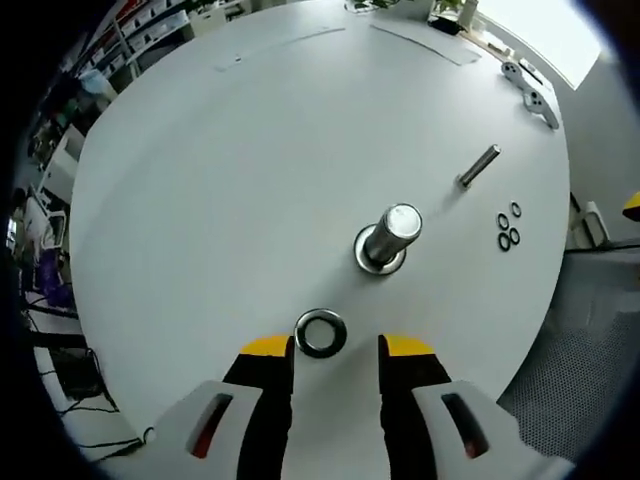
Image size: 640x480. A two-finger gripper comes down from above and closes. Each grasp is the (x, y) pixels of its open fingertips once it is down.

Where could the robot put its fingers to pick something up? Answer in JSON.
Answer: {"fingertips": [[349, 237], [420, 245]]}

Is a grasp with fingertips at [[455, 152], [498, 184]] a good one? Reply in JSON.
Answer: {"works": true}

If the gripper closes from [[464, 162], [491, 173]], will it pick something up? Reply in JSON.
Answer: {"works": true}

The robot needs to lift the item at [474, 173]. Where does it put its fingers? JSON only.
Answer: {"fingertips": [[475, 154], [485, 183]]}

